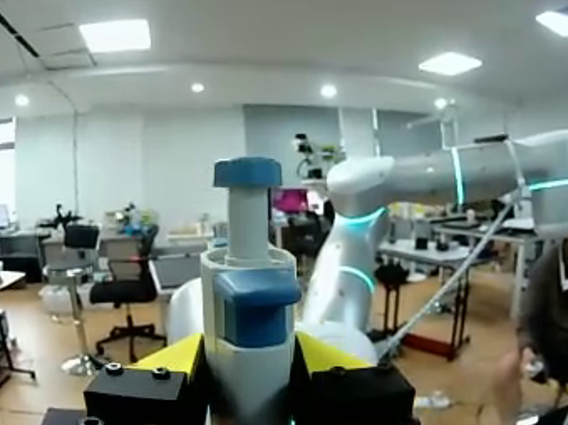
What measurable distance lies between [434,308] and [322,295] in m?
3.197

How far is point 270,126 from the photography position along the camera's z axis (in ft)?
18.081

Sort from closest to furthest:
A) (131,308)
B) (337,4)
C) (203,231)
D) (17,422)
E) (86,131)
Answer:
(17,422) < (337,4) < (131,308) < (203,231) < (86,131)

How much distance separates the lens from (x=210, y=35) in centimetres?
298.3

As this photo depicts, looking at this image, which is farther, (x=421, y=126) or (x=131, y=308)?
(x=421, y=126)

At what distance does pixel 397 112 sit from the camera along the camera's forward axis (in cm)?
630.6

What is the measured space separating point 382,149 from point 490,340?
4361 mm

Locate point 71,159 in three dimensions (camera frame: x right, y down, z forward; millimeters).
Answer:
(-3098, -769, 4507)

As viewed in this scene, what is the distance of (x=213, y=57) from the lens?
3.578m

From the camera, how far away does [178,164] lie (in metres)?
5.068

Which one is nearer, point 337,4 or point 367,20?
point 337,4

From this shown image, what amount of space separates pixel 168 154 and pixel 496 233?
4.382m

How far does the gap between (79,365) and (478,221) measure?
4000 mm

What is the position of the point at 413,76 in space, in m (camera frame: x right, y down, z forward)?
(1.826, -1.863, 4.462)

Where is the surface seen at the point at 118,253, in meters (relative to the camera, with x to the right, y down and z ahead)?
(-1.781, 0.457, 3.540)

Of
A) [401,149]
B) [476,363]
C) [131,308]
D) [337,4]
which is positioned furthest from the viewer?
[401,149]

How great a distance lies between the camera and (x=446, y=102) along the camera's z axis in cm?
541.0

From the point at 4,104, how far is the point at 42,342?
3229mm

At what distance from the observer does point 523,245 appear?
2.557 m

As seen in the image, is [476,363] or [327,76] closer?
[476,363]

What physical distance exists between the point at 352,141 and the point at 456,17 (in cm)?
345.8

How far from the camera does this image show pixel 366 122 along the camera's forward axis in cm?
607.8

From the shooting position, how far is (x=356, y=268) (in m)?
0.524
